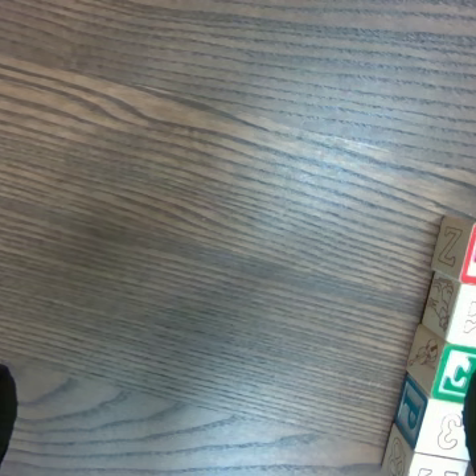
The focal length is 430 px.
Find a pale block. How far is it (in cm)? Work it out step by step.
Pixel: (442, 362)
Edge pixels: (438, 398), (458, 346)
Size in the image = √((458 - 438)² + (398 - 346)²) = 56 px
True size ≈ 2.8 cm
Distance from the camera = focal length × true size / size in the image = 430 × 2.8 / 56 = 21.5 cm
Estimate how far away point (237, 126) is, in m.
0.222
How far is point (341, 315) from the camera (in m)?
0.237
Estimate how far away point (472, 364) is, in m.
0.210
